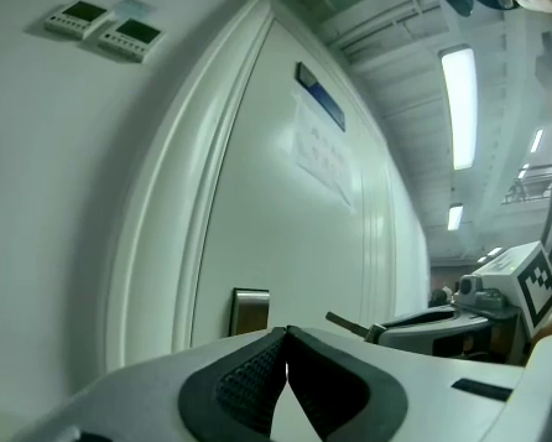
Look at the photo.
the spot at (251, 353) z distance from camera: 74 mm
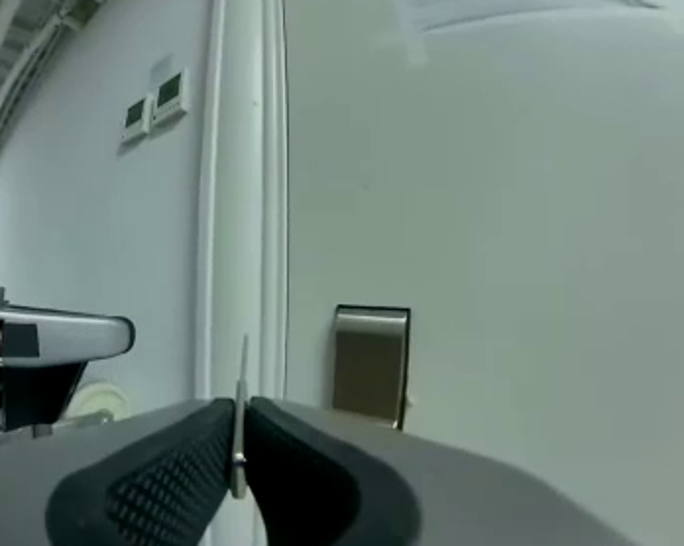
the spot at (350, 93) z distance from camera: 307 mm
